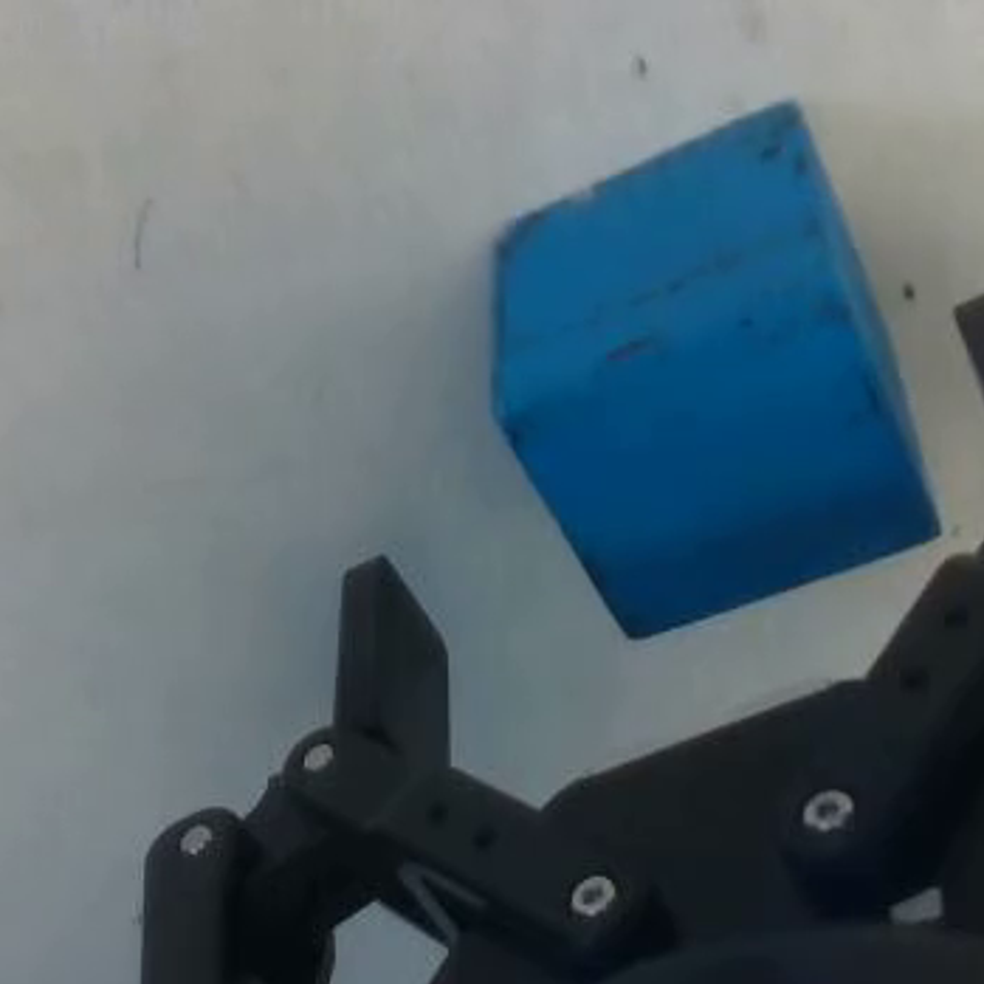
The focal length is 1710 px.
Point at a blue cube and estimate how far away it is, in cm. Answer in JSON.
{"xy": [714, 367], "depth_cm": 22.8}
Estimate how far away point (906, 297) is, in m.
0.276
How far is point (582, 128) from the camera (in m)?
0.257
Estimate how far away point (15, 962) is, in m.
0.407
